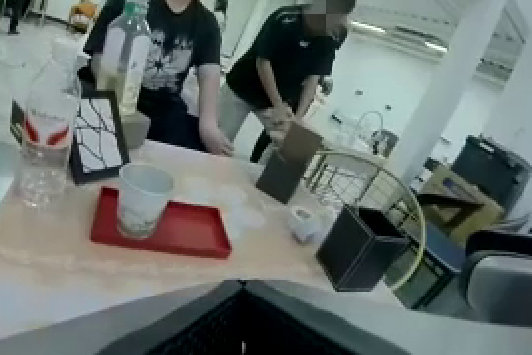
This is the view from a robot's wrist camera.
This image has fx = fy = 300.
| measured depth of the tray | 43 centimeters |
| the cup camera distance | 35 centimeters |
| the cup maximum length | 10 centimeters |
